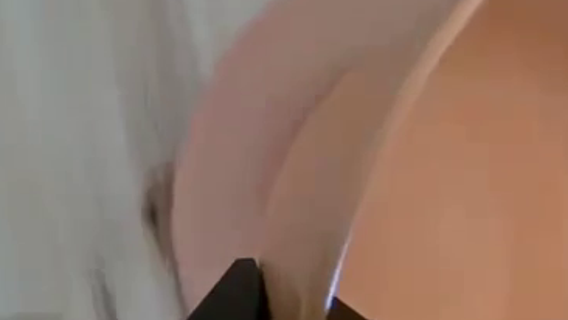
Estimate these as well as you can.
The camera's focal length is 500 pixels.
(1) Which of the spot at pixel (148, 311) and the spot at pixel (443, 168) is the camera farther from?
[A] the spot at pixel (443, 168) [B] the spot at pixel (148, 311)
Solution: B
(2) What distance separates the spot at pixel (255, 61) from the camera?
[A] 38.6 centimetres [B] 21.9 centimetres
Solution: B
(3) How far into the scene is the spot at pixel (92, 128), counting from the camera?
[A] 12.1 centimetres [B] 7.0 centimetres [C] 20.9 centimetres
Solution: C
